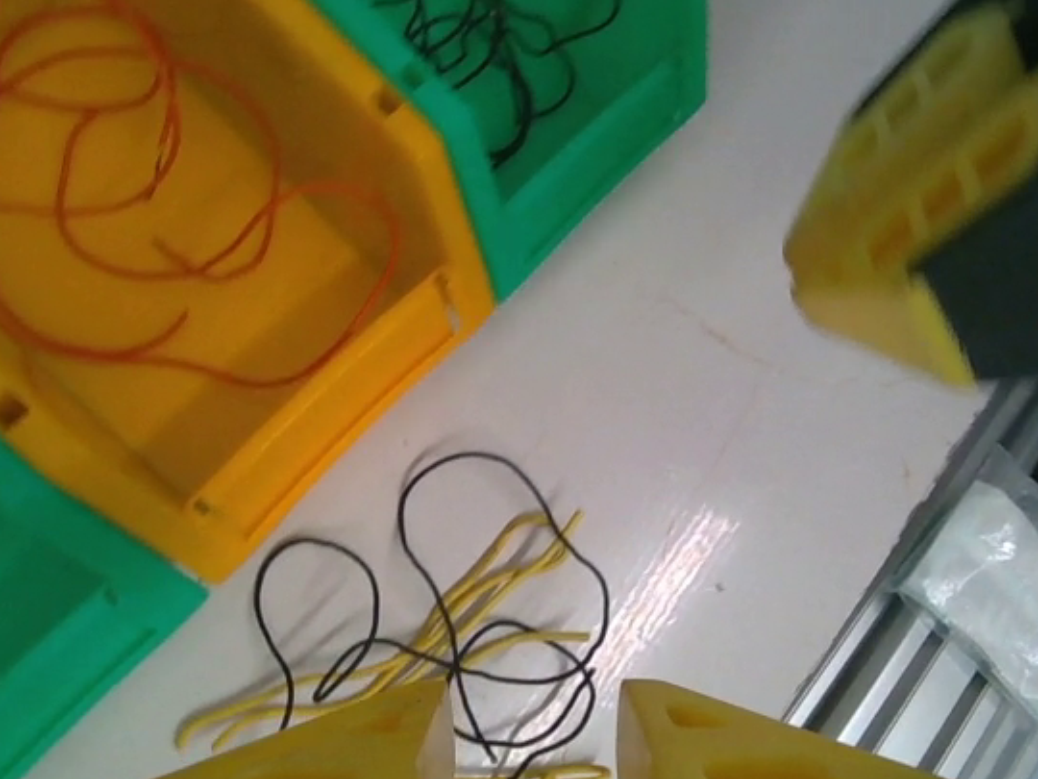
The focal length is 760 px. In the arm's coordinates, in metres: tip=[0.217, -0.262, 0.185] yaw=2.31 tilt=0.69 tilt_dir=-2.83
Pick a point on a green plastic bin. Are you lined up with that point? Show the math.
Green plastic bin: pixel (608, 141)
Where the gripper would land if lowered straight down: (372, 626)
Gap right in the image ≈ 0.068 m
Gap up in the image ≈ 0.156 m
Image right, in the arm's axes = (cos(yaw), sin(yaw)) = (cos(2.31), sin(2.31)) = (-0.674, 0.739)
Image up, in the arm's axes = (-sin(yaw), cos(yaw)) = (-0.739, -0.674)
Move = gap right × image right + gap up × image up = 0.068 × (-0.674, 0.739) + 0.156 × (-0.739, -0.674) = (-0.161, -0.055) m
Goal = tip + move = (0.217, -0.262) + (-0.161, -0.055) = (0.056, -0.317) m
Distance to move = √((-0.161)² + (-0.055)²) = 0.170 m
Lined up (within 0.02 m)? 0.170 ≥ 0.02, so no
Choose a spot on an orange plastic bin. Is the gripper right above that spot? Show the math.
Orange plastic bin: pixel (333, 397)
Where the gripper would land if lowered straight down: (372, 626)
Gap right in the image ≈ -0.017 m
Gap up in the image ≈ 0.066 m
Image right, in the arm's axes = (cos(yaw), sin(yaw)) = (cos(2.31), sin(2.31)) = (-0.674, 0.739)
Image up, in the arm's axes = (-sin(yaw), cos(yaw)) = (-0.739, -0.674)
Move = gap right × image right + gap up × image up = -0.017 × (-0.674, 0.739) + 0.066 × (-0.739, -0.674) = (-0.037, -0.057) m
Goal = tip + move = (0.217, -0.262) + (-0.037, -0.057) = (0.180, -0.319) m
Distance to move = √((-0.037)² + (-0.057)²) = 0.068 m
Lined up (within 0.02 m)? 0.068 ≥ 0.02, so no
